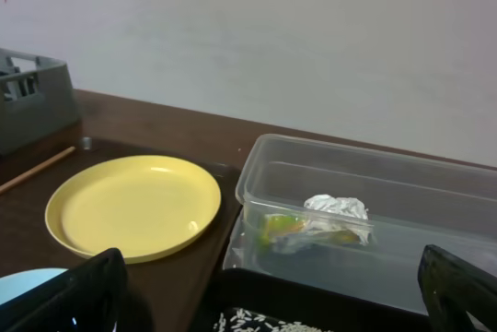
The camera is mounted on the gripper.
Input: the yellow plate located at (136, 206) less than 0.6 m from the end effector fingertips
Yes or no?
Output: Yes.
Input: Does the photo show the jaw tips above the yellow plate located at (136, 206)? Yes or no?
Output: No.
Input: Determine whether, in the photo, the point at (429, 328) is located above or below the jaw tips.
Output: Below.
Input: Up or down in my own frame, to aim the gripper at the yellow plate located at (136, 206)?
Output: Down.
